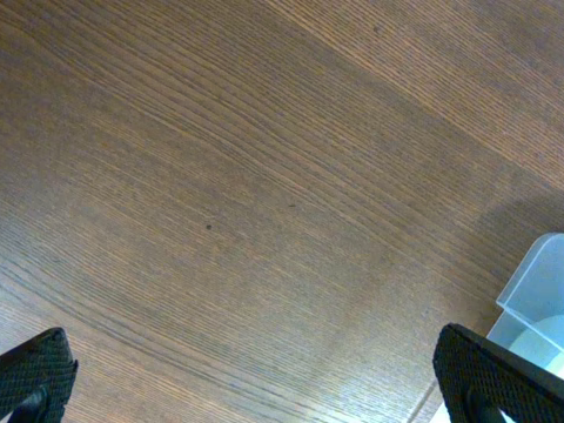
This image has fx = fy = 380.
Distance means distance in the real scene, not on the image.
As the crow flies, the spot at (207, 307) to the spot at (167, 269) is 4.2cm.
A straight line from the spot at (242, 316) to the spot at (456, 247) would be 17.5cm long.
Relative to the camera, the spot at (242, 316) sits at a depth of 29.4cm.
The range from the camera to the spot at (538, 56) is 29.1cm.
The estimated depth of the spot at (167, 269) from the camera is 28.2cm.
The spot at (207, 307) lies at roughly 29.0cm from the camera.
